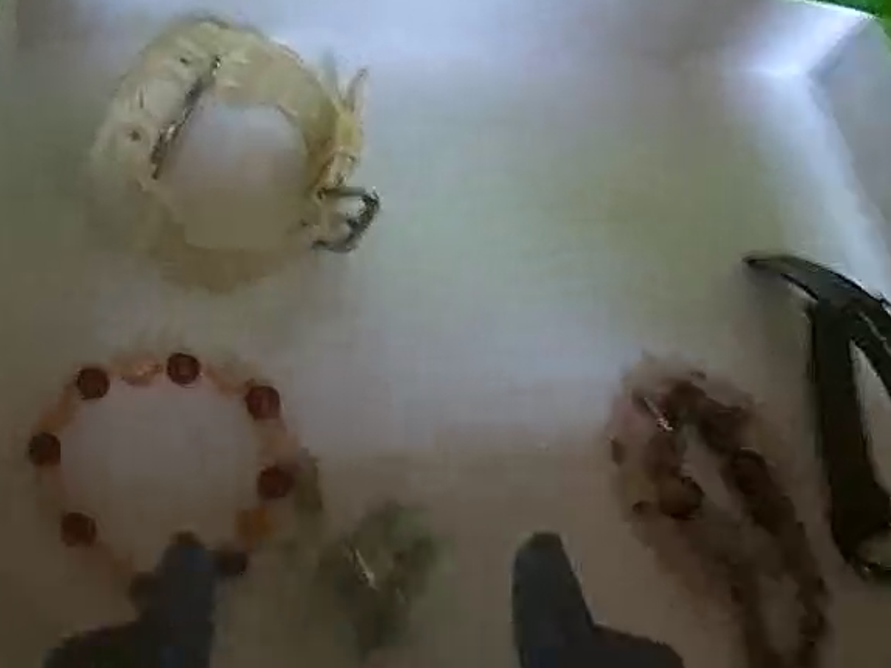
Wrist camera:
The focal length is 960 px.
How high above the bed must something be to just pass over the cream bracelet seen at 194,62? Its top is 4.1 cm up.
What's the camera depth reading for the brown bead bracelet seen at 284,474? Maybe 20.7 cm.
